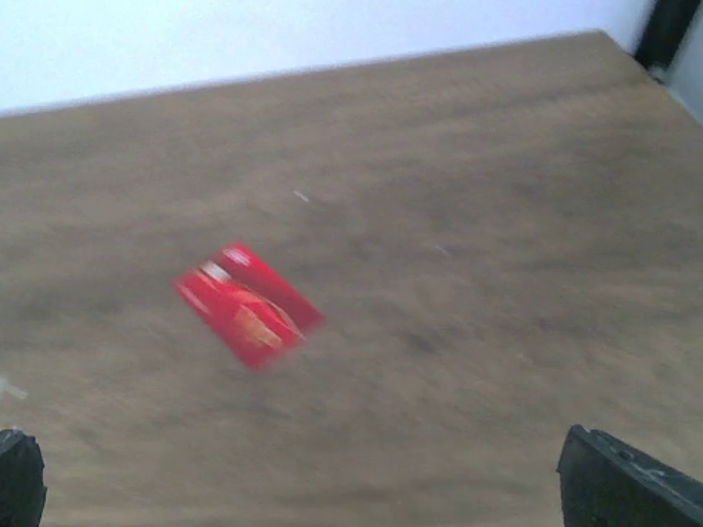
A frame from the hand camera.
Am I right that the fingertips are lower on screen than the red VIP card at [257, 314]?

Yes.

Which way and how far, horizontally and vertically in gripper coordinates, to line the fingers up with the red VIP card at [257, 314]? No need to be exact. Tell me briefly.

The gripper should go 1 inch left and 4 inches down.

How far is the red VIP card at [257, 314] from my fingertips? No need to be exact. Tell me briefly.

My estimate: 9 inches.

